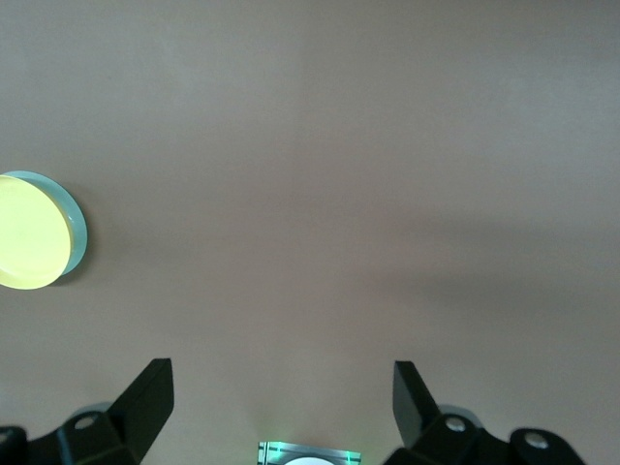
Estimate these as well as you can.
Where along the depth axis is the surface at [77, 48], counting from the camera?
The estimated depth of the surface at [77, 48] from the camera is 21.2 inches.

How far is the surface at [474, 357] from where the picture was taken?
Relative to the camera, the surface at [474, 357] sits at a depth of 24.9 inches.

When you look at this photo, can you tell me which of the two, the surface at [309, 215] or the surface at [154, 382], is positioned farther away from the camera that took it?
Seen from the camera, of the surface at [309, 215] and the surface at [154, 382] the further one is the surface at [309, 215].

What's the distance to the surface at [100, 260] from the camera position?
The picture puts the surface at [100, 260] at a depth of 24.7 inches.

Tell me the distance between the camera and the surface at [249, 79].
The camera's distance to the surface at [249, 79] comes out to 21.1 inches.

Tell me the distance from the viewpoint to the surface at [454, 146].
From where the picture was taken, the surface at [454, 146] is about 21.4 inches away.

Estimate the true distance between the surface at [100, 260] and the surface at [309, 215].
A string stretched from the surface at [100, 260] to the surface at [309, 215] would measure 14.3 inches.

